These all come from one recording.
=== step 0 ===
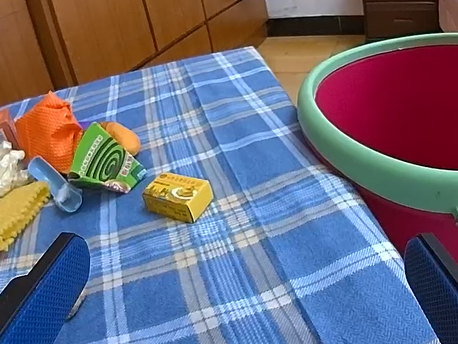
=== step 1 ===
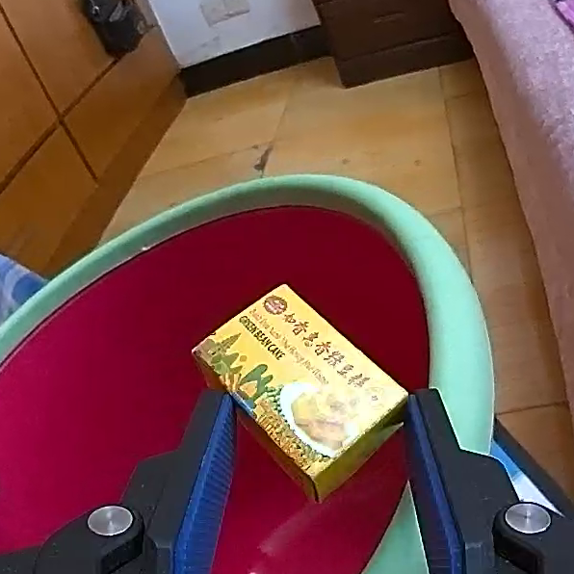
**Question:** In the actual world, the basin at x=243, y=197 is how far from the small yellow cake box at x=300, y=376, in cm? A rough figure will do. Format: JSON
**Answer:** {"value_cm": 17}

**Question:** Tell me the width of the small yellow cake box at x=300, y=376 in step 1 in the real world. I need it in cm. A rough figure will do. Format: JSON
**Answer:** {"value_cm": 3}

